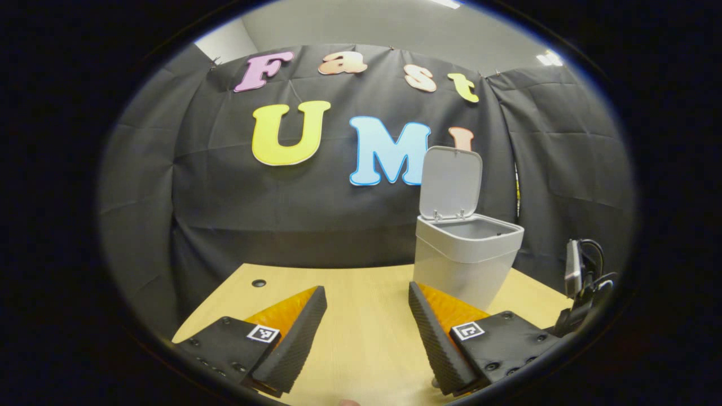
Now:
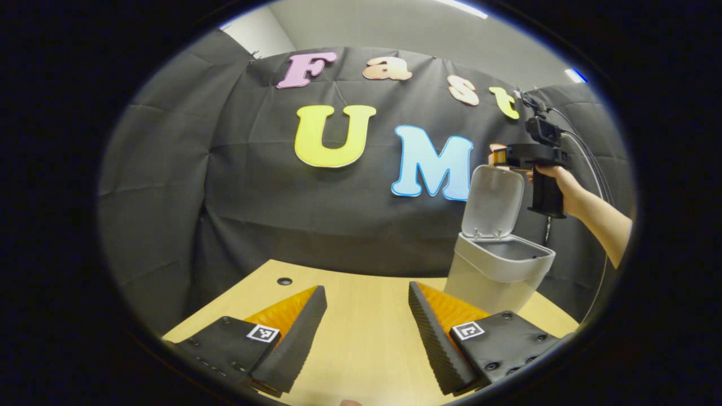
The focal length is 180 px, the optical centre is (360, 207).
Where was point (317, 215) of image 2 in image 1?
[281, 214]
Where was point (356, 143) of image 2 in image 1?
[312, 138]
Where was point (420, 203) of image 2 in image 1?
[380, 191]
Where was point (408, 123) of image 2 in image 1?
[363, 114]
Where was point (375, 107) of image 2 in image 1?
[329, 101]
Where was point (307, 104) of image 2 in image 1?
[263, 104]
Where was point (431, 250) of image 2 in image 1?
[395, 237]
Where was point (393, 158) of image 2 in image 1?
[350, 150]
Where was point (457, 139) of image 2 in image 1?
[414, 125]
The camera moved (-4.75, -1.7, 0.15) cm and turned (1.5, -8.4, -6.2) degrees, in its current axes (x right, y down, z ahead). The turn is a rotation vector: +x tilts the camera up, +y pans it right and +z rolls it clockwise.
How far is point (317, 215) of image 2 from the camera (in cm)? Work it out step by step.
Match in image 1: (281, 214)
Lens distortion: small
Without the rotation = (281, 214) rotated by (-1.5, 8.4, 6.2) degrees = (310, 211)
Shift in x = 310 - 317 = -7 px, too small to triangulate
Depth: about 71.0 cm
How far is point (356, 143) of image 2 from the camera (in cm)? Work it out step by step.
Match in image 1: (312, 138)
Lens distortion: too large to triangulate
Depth: about 67.4 cm
